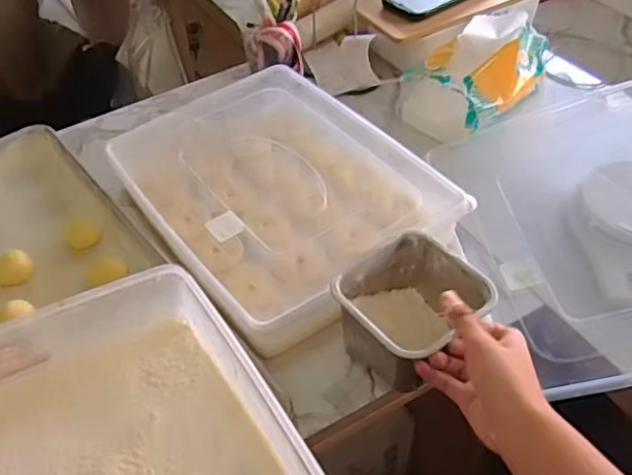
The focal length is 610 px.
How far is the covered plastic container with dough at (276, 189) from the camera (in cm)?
72.5
